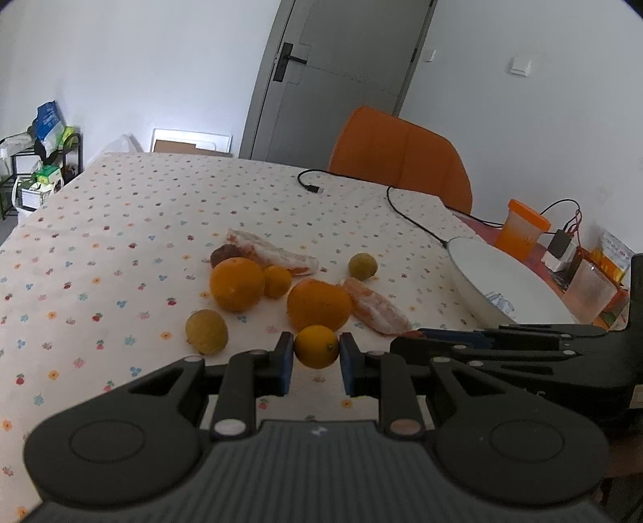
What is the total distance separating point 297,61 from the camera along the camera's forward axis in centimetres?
133.7

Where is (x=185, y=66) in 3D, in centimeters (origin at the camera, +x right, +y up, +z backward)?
(-71.6, 107.3, -119.8)

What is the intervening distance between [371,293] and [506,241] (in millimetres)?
440

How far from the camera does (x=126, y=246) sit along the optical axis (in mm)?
223

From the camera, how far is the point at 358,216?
417 mm

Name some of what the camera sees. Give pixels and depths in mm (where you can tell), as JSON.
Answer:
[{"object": "clear cup", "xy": [589, 291]}, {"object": "dark fruit", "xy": [223, 254]}, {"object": "small orange", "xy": [316, 346], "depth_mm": 136}, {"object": "orange cup", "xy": [522, 231], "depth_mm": 480}, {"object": "black cable", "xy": [407, 217]}, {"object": "orange chair", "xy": [399, 157], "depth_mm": 797}]

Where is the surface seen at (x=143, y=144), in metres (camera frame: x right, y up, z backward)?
(-1.000, 0.703, -1.376)

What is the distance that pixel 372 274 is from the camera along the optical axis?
0.928 ft

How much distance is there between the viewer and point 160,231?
255 millimetres

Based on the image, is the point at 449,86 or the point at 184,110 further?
the point at 184,110

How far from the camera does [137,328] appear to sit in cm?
16.4

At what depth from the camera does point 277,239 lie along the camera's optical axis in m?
0.304

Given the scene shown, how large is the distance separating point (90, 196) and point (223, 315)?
246 mm

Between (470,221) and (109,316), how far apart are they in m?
0.711

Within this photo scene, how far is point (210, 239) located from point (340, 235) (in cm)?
15.0

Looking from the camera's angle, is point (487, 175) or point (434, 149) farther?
point (487, 175)

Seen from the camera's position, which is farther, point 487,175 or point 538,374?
point 487,175

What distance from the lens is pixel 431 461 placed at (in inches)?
1.84
